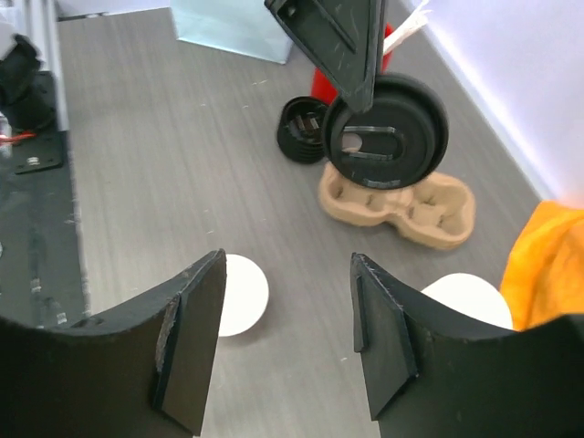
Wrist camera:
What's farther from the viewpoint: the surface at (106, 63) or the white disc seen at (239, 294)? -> the surface at (106, 63)
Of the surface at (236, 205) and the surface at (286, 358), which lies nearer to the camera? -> the surface at (286, 358)
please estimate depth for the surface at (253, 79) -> 25.4 inches
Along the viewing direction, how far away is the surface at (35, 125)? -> 21.3 inches
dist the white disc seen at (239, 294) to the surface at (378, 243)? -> 9.3 inches
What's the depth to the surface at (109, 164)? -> 21.4 inches
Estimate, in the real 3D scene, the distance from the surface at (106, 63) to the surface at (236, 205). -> 14.7 inches
